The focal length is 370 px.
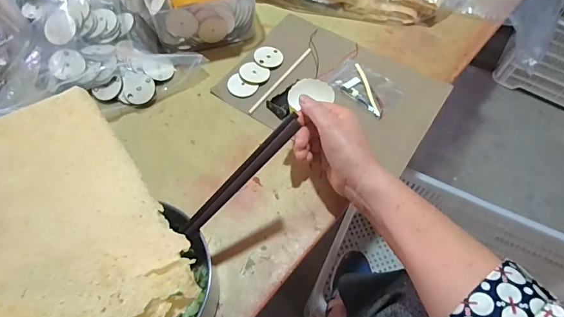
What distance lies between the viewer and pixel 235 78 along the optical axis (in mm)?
531

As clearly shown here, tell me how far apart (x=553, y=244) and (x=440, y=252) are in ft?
2.648

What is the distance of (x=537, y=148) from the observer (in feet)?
4.354

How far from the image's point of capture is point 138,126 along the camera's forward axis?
487 millimetres

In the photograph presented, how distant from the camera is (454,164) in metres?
1.308

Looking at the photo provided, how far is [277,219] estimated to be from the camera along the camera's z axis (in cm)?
43.0

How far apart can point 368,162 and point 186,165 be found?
226mm

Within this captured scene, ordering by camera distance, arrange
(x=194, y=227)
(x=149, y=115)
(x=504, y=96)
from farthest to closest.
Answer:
(x=504, y=96)
(x=149, y=115)
(x=194, y=227)

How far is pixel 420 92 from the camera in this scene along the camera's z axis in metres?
0.522

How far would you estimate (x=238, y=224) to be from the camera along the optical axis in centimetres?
42.4

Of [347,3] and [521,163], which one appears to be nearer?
[347,3]

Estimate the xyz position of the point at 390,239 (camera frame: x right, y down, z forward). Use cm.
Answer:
(10.3, 7.7, 34.9)

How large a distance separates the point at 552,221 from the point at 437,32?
1011 millimetres

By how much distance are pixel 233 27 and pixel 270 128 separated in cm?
17.7

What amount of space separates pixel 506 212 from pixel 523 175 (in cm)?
47.6

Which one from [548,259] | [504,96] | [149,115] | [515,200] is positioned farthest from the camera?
[504,96]

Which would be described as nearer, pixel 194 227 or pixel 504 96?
pixel 194 227

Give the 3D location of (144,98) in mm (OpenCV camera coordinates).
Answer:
(-188, -82, 496)

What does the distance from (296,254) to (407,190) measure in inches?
5.52

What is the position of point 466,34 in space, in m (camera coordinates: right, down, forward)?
(0.291, -0.195, 0.586)

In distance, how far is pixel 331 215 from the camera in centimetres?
43.3

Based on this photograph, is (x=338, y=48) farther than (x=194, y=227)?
Yes

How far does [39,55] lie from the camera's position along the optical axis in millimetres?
476
